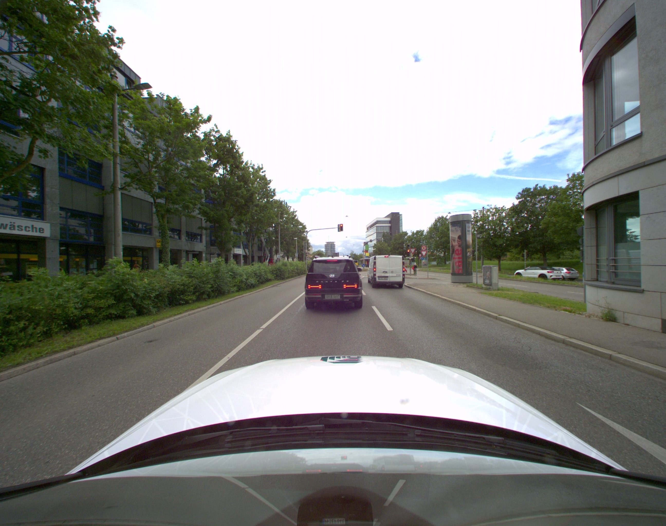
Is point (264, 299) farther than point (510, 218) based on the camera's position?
No

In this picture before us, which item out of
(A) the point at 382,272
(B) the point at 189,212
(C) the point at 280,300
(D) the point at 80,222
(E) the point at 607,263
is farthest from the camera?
(B) the point at 189,212

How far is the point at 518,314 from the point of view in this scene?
21.5 feet

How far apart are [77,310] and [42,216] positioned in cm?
1293

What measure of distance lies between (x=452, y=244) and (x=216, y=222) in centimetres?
1958

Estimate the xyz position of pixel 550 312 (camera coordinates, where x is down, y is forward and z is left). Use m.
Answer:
(1.34, 6.57, -5.61)

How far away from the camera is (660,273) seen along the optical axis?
4.74 meters

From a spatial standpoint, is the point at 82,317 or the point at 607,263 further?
the point at 607,263

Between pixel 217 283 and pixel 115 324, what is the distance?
517cm

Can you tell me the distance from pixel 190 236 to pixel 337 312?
24535 mm

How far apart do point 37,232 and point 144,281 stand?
1088 centimetres

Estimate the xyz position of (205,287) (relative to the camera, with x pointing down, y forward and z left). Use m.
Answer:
(1.03, 10.17, 5.40)

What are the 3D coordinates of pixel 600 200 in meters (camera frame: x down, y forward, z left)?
(-1.44, 5.97, -6.29)

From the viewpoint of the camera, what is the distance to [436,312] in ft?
24.4

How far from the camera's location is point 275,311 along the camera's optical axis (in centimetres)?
812

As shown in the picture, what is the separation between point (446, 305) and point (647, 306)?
4.48 metres

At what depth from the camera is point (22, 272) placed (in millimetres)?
14189

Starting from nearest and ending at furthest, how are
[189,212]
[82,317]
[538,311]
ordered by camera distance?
[82,317], [538,311], [189,212]

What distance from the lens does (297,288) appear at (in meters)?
15.6

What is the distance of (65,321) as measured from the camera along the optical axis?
5.21 m

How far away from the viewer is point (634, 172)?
5114 millimetres

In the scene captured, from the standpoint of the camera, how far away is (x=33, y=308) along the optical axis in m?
4.76

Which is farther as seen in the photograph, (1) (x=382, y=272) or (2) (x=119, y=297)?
(1) (x=382, y=272)
